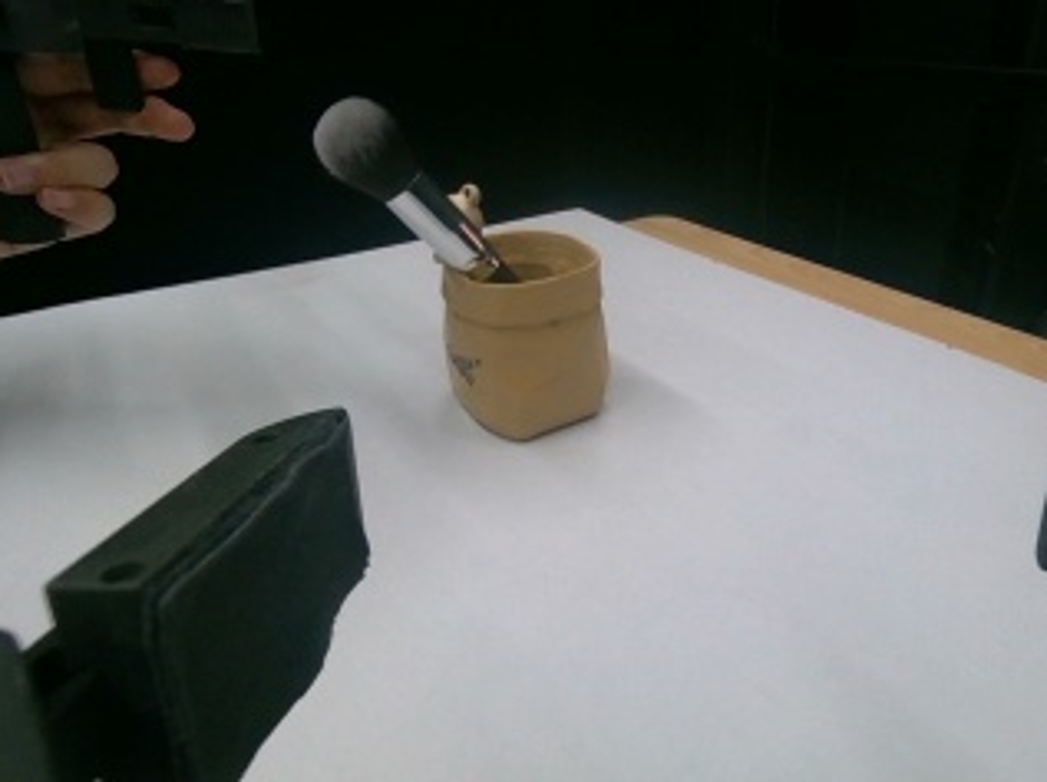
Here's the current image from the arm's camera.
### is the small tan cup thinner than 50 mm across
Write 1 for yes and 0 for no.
0

